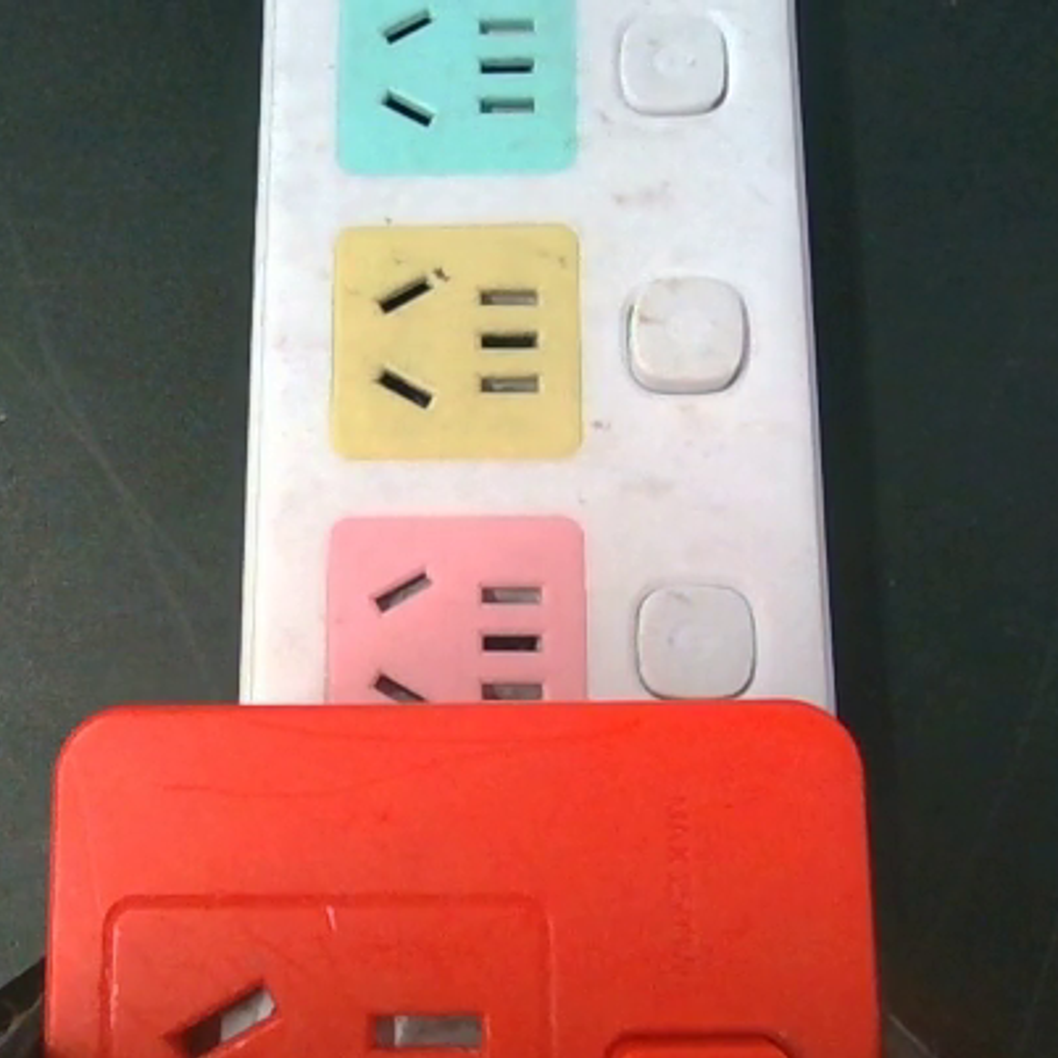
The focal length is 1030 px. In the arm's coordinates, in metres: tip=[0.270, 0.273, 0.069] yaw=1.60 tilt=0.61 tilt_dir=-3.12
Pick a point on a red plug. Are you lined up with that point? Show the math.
Red plug: pixel (425, 985)
Spot straight below the gripper: (459, 993)
Error right in the image ≈ -0.003 m
Error up in the image ≈ 0.004 m
Image right, in the arm's axes = (cos(yaw), sin(yaw)) = (cos(1.60), sin(1.60)) = (-0.029, 1.000)
Image up, in the arm's axes = (-sin(yaw), cos(yaw)) = (-1.000, -0.029)
Move = error right × image right + error up × image up = -0.003 × (-0.029, 1.000) + 0.004 × (-1.000, -0.029) = (-0.004, -0.003) m
New position = tip + move = (0.270, 0.273) + (-0.004, -0.003) = (0.266, 0.270) m
Distance to move = √((-0.004)² + (-0.003)²) = 0.005 m
Lined up (within 0.02 m)? 0.005 < 0.02, so yes
